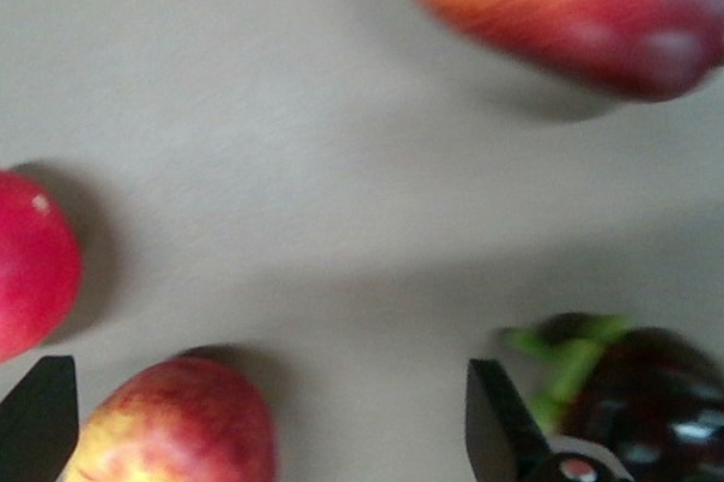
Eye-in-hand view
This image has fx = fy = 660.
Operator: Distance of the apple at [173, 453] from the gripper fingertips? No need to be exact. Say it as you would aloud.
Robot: Sixty millimetres.
